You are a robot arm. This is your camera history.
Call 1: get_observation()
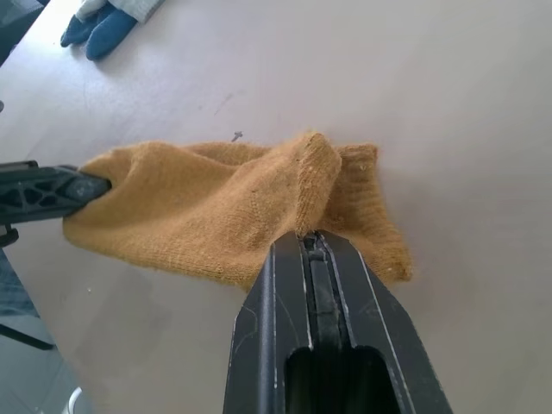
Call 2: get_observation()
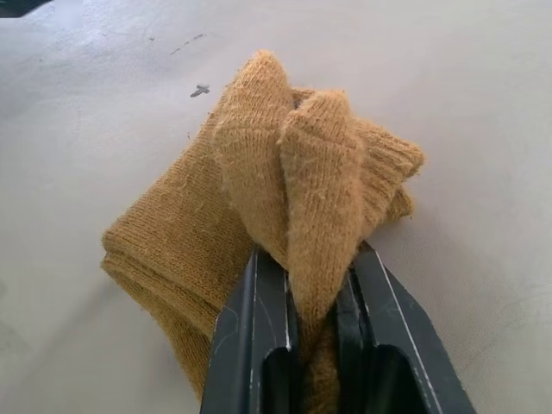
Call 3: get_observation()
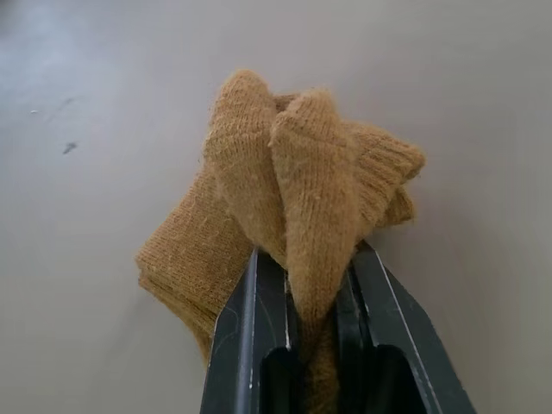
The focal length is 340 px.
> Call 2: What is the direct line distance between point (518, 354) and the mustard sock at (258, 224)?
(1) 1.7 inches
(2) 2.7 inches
2
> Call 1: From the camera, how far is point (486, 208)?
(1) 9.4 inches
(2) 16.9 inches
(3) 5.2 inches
3
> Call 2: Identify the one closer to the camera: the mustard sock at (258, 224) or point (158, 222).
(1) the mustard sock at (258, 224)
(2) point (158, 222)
1
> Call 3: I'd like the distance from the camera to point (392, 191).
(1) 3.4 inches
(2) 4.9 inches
1
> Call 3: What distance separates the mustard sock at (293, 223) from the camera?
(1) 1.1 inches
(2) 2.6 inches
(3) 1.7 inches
2
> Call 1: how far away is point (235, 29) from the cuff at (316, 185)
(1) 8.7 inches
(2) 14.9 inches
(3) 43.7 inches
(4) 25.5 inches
1
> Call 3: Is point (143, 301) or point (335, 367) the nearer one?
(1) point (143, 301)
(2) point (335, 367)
2
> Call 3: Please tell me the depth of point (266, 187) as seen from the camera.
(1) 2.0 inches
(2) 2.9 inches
2
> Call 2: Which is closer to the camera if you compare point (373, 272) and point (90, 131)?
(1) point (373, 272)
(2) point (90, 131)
1
